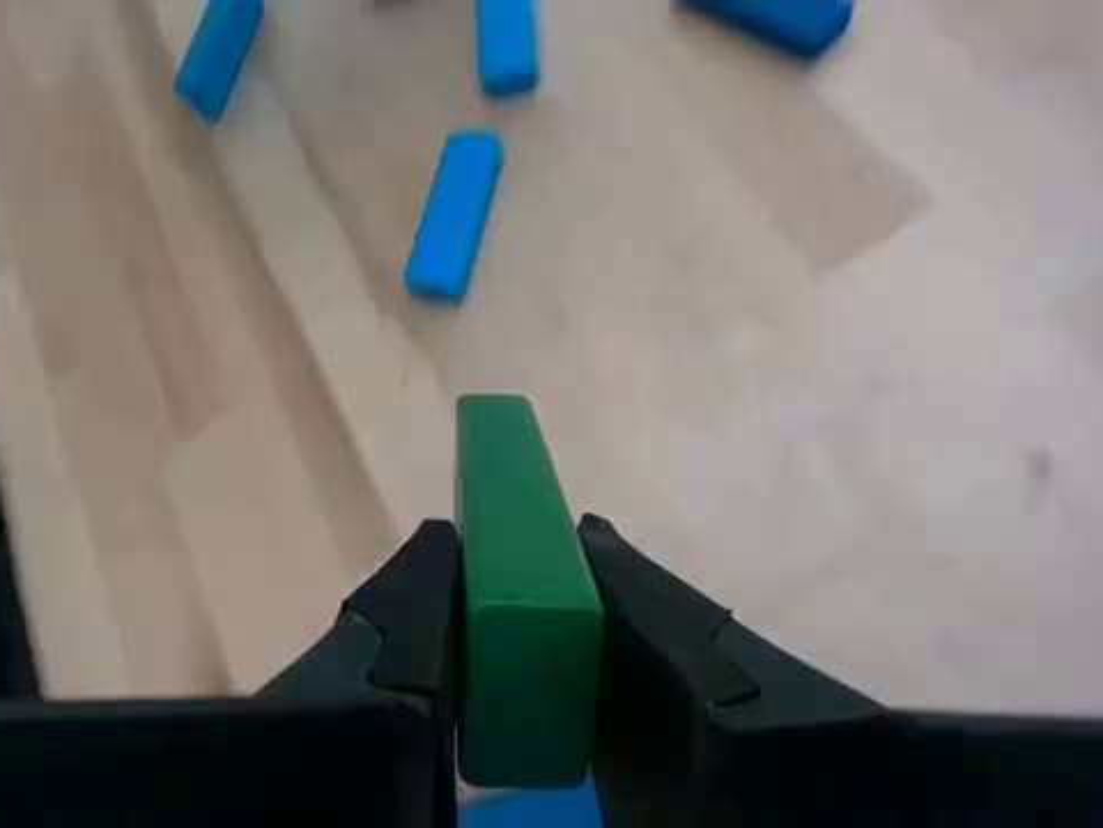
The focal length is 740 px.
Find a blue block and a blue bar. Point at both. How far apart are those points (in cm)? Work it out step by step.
Blue block: at (460, 196), depth ≈ 32.1 cm
Blue bar: at (506, 67), depth ≈ 33.1 cm
Offset across the image ≈ 6.4 cm
Depth offset = 33.1 - 32.1 = 1.0 cm
Total distance = √(offset across the image² + depth offset²) = √(6.4² + 1.0²) = 6.5 cm
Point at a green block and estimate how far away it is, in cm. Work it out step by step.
Location: (531, 606)
Edges: (465, 592), (596, 591)
Apparent size = √((596 - 465)² + (592 - 591)²) = 131 px
Actual size ≈ 1.4 cm
Depth = focal length × actual size / apparent size = 740 × 1.4 / 131 = 7.9 cm
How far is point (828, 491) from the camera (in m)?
0.25
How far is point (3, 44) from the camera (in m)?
0.50
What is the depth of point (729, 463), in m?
0.27
